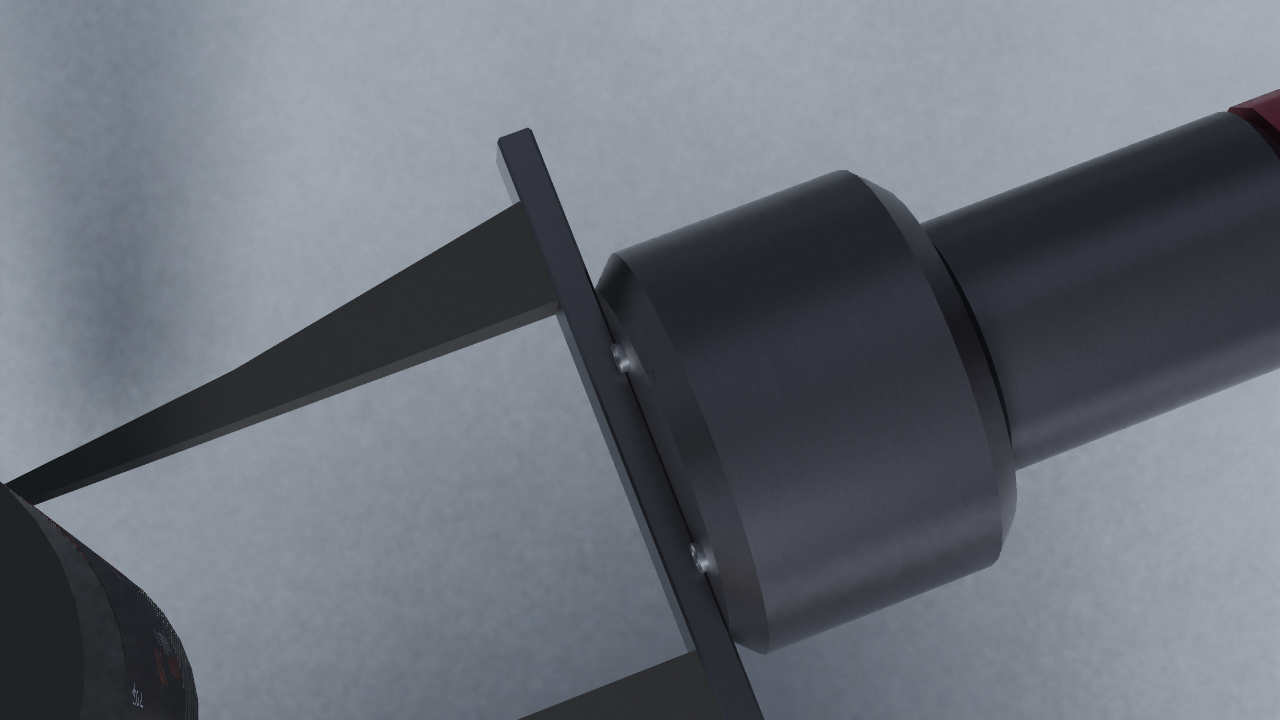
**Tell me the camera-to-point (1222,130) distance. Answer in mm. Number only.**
432

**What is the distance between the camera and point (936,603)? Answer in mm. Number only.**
598

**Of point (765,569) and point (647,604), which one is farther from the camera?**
point (647,604)

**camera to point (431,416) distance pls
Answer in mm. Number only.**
602

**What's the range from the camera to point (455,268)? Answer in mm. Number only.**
427

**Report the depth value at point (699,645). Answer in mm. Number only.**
418

